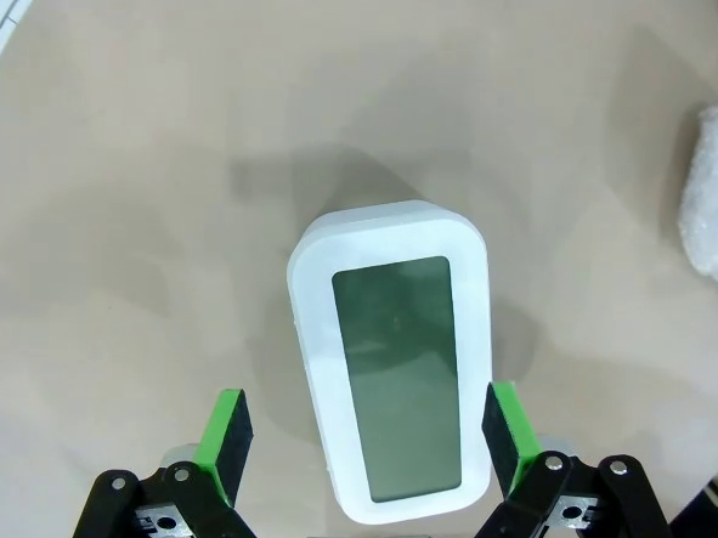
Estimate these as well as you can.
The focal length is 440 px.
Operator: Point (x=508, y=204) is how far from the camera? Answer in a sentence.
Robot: That's 19.3 centimeters.
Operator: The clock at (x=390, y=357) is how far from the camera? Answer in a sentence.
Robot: That's 15.7 centimeters.
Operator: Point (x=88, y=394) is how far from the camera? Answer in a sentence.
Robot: That's 20.2 centimeters.
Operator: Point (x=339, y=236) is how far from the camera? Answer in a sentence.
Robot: That's 14.4 centimeters.
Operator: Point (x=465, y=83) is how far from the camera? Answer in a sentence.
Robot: That's 17.7 centimeters.
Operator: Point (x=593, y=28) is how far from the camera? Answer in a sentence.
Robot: That's 17.2 centimeters.
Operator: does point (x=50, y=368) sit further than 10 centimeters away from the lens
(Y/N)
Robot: Y.
